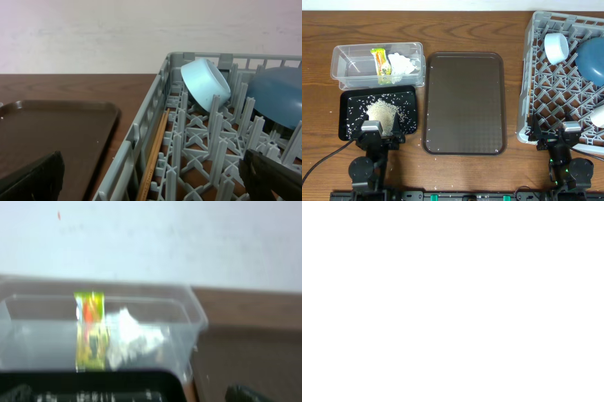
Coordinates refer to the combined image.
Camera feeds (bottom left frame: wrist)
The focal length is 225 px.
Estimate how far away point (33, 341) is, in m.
0.288
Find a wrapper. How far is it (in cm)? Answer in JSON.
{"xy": [90, 330], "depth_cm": 27.6}
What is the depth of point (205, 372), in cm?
35.1
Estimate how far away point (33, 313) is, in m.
0.401
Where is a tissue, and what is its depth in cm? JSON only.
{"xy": [131, 341], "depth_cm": 29.0}
